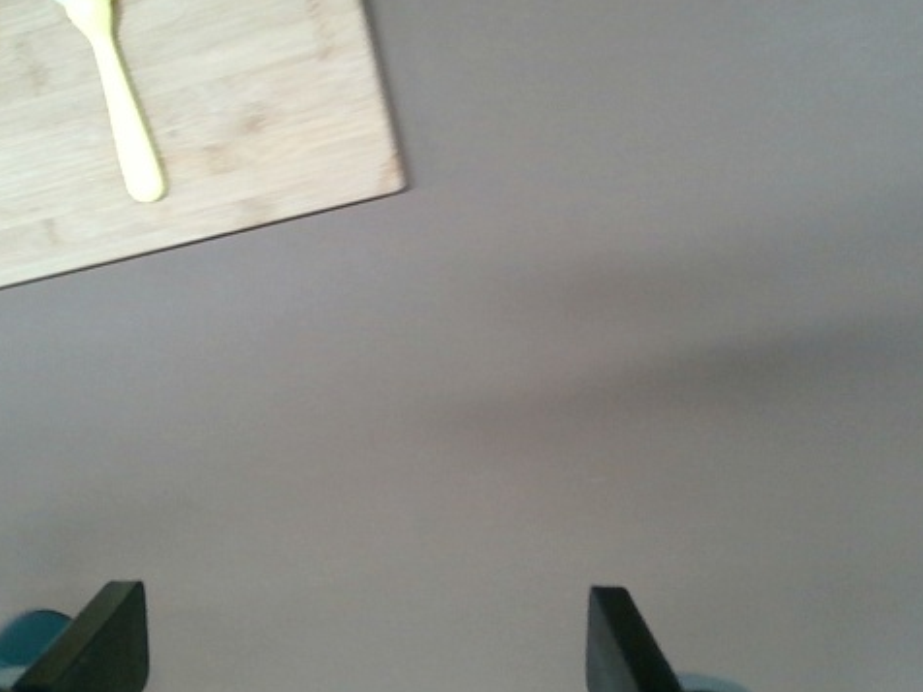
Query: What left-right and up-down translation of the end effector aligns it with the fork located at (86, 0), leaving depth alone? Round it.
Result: Shift it 8 inches to the left and 9 inches up.
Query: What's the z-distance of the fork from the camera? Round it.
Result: Maybe 18 inches.
